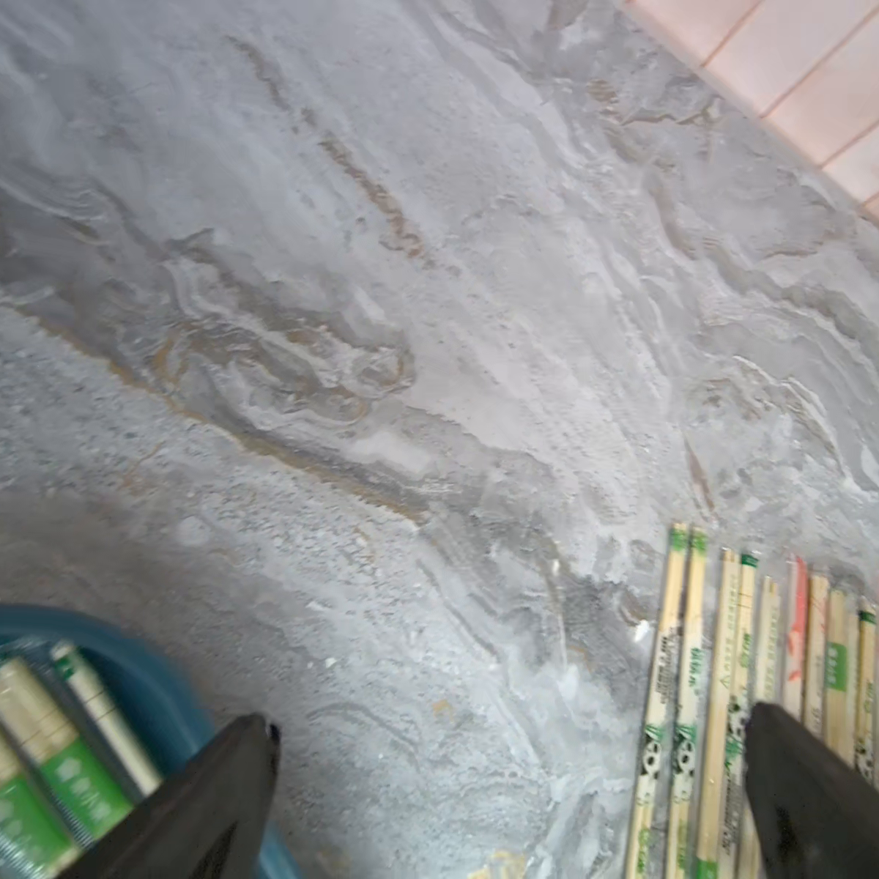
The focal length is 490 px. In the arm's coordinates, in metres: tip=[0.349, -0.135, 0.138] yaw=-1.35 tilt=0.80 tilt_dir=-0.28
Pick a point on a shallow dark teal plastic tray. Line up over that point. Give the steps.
Shallow dark teal plastic tray: pixel (160, 706)
Where the gripper would land: (375, 643)
Error right in the image ≈ -0.070 m
Error up in the image ≈ -0.012 m
Image right, in the arm's axes = (cos(yaw), sin(yaw)) = (cos(-1.35), sin(-1.35)) = (0.219, -0.976)
Image up, in the arm's axes = (-sin(yaw), cos(yaw)) = (0.976, 0.219)
Move = error right × image right + error up × image up = -0.070 × (0.219, -0.976) + (-0.012) × (0.976, 0.219) = (-0.027, 0.066) m
New position = tip + move = (0.349, -0.135) + (-0.027, 0.066) = (0.322, -0.069) m
Length of the move = √((-0.027)² + 0.066²) = 0.071 m
Lined up before moving (within 0.02 m)? 0.071 ≥ 0.02, so no
